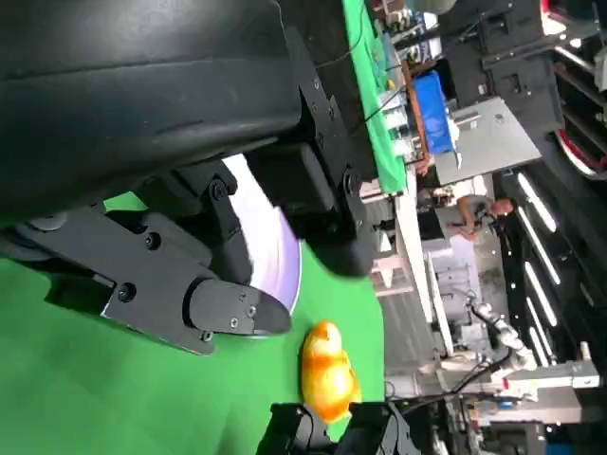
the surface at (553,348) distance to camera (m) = 4.558
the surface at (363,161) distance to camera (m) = 1.141
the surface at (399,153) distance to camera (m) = 1.159
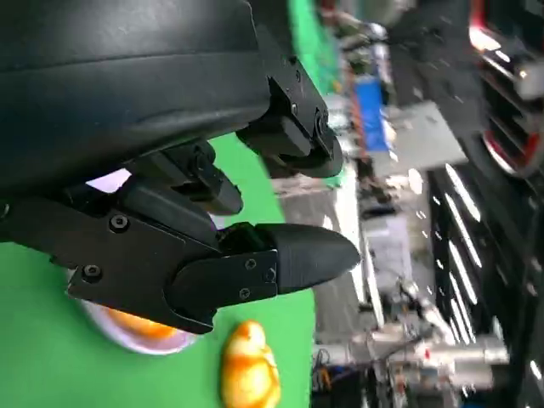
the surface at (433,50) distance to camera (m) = 2.393
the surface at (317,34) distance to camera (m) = 1.210
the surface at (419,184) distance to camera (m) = 4.686
